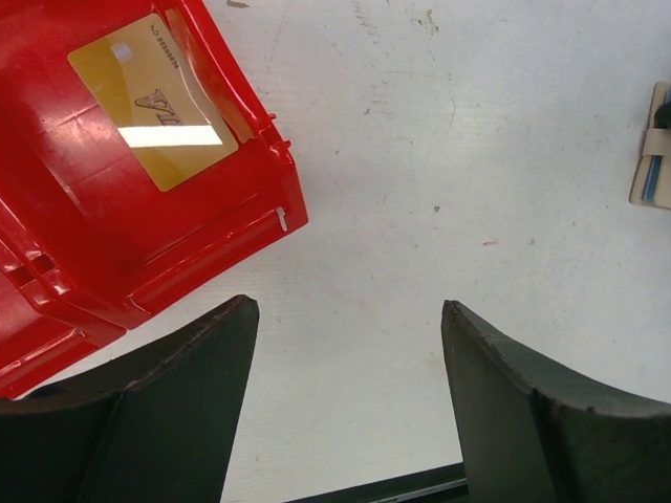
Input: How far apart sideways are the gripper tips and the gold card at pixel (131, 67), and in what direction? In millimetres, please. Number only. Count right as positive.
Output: -126
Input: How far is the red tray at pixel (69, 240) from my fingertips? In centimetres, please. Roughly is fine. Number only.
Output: 16
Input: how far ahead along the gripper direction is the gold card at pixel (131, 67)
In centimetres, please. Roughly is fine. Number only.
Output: 16
